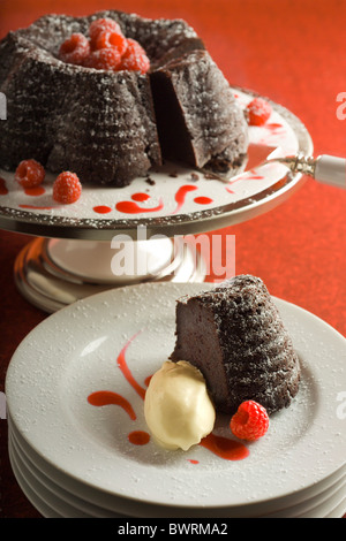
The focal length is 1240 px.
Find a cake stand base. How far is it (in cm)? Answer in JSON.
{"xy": [99, 267], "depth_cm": 94.4}
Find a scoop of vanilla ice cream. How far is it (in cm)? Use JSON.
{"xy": [178, 406], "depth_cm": 72.1}
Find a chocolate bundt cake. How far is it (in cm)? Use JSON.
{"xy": [238, 344], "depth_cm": 74.1}
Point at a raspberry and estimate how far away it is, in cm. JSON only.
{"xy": [249, 421], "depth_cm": 71.7}
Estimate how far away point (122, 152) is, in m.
0.88
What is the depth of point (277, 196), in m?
0.87
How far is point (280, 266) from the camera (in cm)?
98.1
